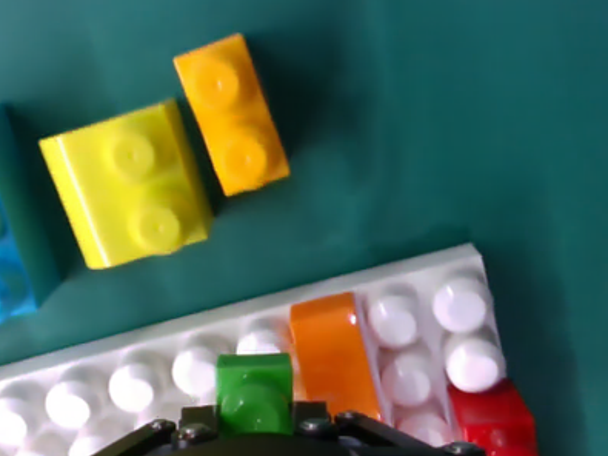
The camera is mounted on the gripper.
Prompt: Check whether the orange brick seen at (327, 353) lies at a greater depth than the spot at pixel (516, 324).
Response: Nope.

Prompt: Could you estimate how far the red brick seen at (497, 430) is from the camera? I need it in cm.
Response: 32.3 cm, roughly.

Prompt: Please tell me the depth of the spot at pixel (510, 436) as seen from the camera. I need it in cm.
Response: About 32.0 cm from the camera.

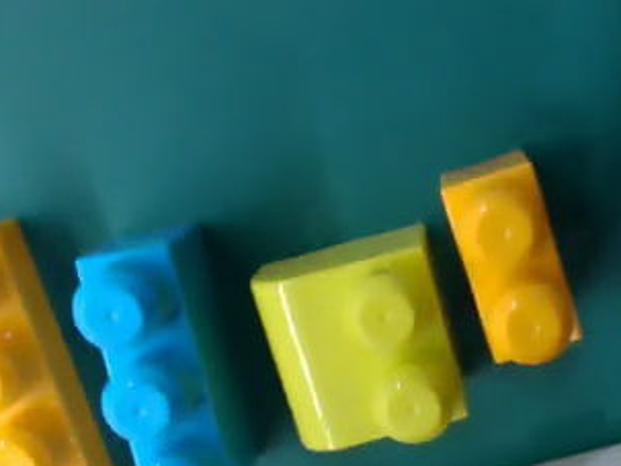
Prompt: Could you estimate how far the small orange brick seen at (509, 263) is from the camera? I need it in cm.
Response: 29.1 cm, roughly.

Prompt: Please tell me the depth of the yellow brick seen at (365, 333) as seen from the camera. I need it in cm.
Response: About 30.3 cm from the camera.

